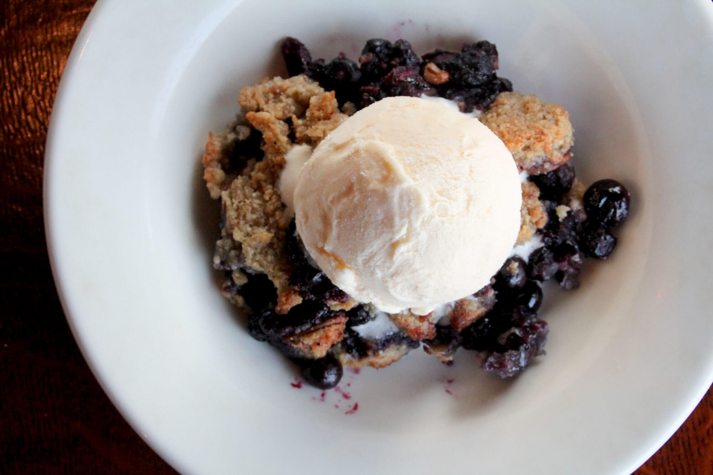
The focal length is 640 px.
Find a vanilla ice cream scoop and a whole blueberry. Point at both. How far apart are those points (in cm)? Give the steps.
Vanilla ice cream scoop: pixel (409, 204), depth ≈ 14.6 cm
Whole blueberry: pixel (606, 202), depth ≈ 18.2 cm
Gap in the image plane ≈ 5.9 cm
Depth gap = 18.2 − 14.6 = 3.6 cm
Straight-line distance = √(gap in the image plane² + depth gap²) = √(5.9² + 3.6²) = 6.9 cm
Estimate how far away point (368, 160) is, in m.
0.15
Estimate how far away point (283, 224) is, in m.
0.18
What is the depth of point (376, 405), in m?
0.19
